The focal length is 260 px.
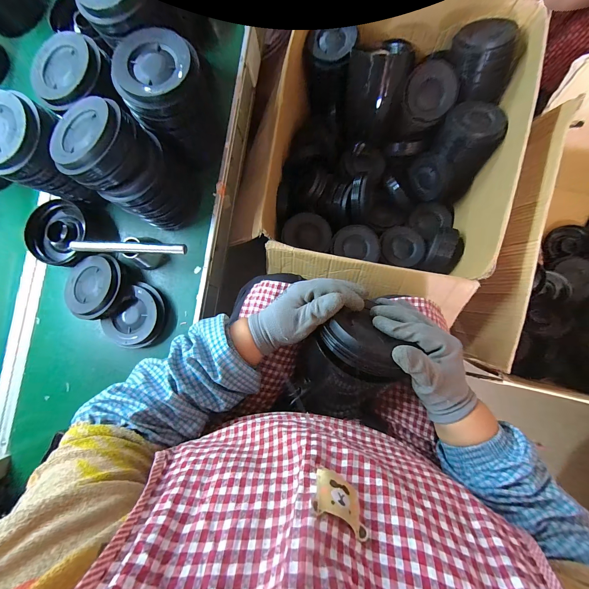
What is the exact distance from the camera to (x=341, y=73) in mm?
608

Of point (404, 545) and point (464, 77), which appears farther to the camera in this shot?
point (464, 77)

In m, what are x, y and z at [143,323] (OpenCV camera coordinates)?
(-0.281, 0.054, 0.486)

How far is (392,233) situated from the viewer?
67.7 cm

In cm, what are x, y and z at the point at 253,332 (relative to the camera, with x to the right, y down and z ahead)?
(-4.9, 4.6, 31.6)

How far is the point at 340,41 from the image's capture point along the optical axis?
0.60 m

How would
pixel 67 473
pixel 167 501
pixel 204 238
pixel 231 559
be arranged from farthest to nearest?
pixel 204 238
pixel 67 473
pixel 167 501
pixel 231 559

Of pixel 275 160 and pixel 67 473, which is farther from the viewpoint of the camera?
pixel 275 160

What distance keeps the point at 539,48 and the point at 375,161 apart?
0.35 metres

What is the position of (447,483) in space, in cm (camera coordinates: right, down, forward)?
(13.5, 16.7, 23.0)

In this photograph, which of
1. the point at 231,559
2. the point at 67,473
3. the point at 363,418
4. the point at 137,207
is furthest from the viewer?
the point at 137,207

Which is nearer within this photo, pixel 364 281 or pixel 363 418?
pixel 363 418

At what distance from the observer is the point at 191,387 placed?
0.30 metres

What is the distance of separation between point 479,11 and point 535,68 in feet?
0.64

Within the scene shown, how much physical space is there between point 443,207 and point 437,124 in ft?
0.64

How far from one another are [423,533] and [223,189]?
55.6 cm

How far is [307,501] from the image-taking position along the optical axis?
18.4 centimetres

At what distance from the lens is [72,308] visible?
47.6 cm

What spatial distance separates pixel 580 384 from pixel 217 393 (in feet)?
3.11

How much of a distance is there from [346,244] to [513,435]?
0.47 meters

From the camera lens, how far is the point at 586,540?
24.7 cm

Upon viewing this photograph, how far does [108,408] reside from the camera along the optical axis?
27.1cm

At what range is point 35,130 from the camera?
378 mm
